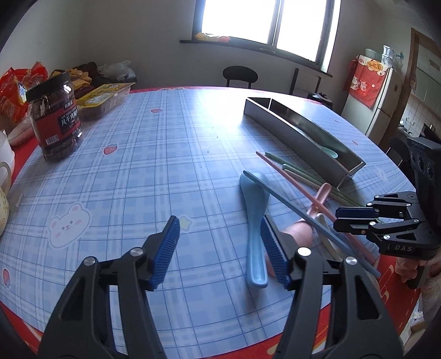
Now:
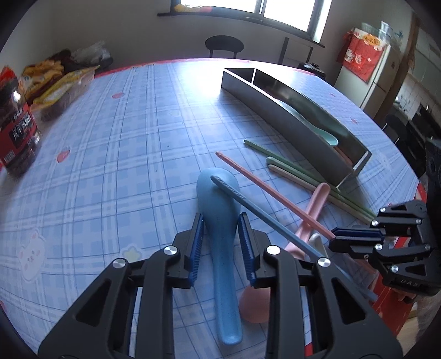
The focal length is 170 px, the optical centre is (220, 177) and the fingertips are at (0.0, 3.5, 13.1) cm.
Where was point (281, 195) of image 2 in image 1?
[294, 187]
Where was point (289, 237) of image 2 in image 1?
[303, 215]
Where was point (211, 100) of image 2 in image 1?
[237, 123]
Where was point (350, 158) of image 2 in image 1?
[347, 168]
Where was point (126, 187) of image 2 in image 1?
[177, 176]
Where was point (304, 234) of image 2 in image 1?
[313, 212]
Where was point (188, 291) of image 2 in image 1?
[229, 249]
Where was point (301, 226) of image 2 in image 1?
[311, 207]
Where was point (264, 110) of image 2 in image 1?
[279, 132]
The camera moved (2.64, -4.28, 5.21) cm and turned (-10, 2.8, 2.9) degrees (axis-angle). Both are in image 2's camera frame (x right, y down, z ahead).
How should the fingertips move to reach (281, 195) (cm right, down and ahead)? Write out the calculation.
Match in image 1: (294, 187)
Lens distortion: small
Corrected for the turn = (294, 187) rotated by (10, -2.8, -2.9) degrees = (284, 154)
Parallax in y = 154 − 195 = -41 px
Pixels from centre = 154 − 177 = -23 px
Depth = (focal length × move down − pixels from centre × move ahead) ÷ parallax = (170 × (-4.28) − (-23) × 5.21) ÷ (-41) = (-727.6 − (-119.83)) ÷ (-41) = -607.77 ÷ (-41) = 14.8 cm
Right of the camera ≈ 5.6 cm
Down from the camera ≈ 1.7 cm
From the fingertips = (right, down, depth) − fingertips = (5.6, 1.7, 14.8) − (0.0, 3.5, 13.1) = (5.6, -1.8, 1.7) cm
If I closed now, would that point be between the fingertips? no
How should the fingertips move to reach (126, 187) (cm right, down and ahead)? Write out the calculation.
Match in image 1: (177, 176)
Lens distortion: too large to triangulate
Estimated depth ≈ 14.5 cm
Right of the camera ≈ -9.0 cm
Down from the camera ≈ 0.9 cm
From the fingertips = (right, down, depth) − fingertips = (-9.0, 0.9, 14.5) − (0.0, 3.5, 13.1) = (-9.0, -2.6, 1.4) cm
If I closed now, would that point be between the fingertips? no
